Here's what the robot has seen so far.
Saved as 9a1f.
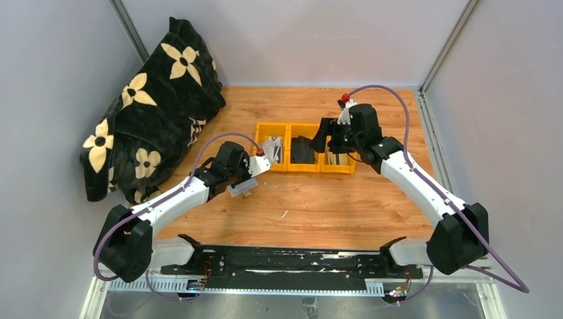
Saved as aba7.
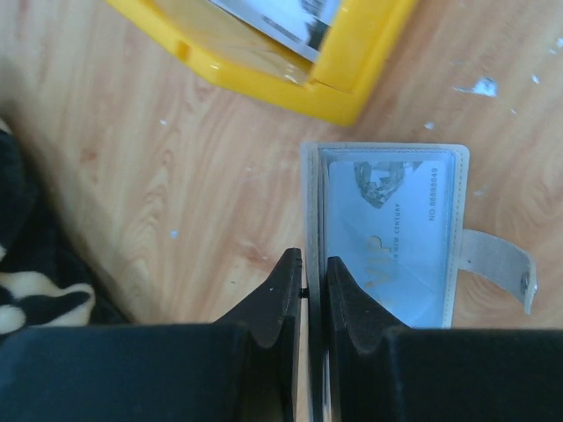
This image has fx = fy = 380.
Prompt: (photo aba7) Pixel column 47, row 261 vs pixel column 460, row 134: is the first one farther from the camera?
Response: Yep.

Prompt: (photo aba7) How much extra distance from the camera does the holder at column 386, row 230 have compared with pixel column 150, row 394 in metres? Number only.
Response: 0.141

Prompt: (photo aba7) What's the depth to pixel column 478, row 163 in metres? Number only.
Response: 0.168

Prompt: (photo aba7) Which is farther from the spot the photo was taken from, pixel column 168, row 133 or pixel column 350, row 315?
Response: pixel column 168, row 133

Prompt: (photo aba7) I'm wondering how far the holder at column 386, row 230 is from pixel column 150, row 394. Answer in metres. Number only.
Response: 0.153

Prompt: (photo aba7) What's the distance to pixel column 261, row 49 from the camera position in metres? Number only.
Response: 0.182

